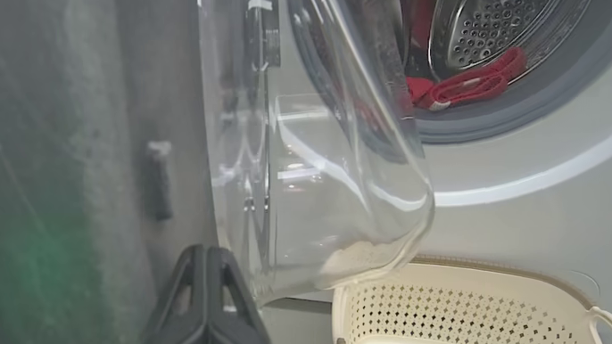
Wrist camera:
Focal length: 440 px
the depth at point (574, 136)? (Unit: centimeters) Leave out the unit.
51.1
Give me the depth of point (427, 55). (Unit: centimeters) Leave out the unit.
79.0
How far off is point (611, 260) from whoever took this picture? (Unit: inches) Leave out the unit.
22.5
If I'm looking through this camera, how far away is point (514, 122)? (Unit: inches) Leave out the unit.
19.9
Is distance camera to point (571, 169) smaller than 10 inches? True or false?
false
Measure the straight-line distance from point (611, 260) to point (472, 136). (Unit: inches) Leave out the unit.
8.7
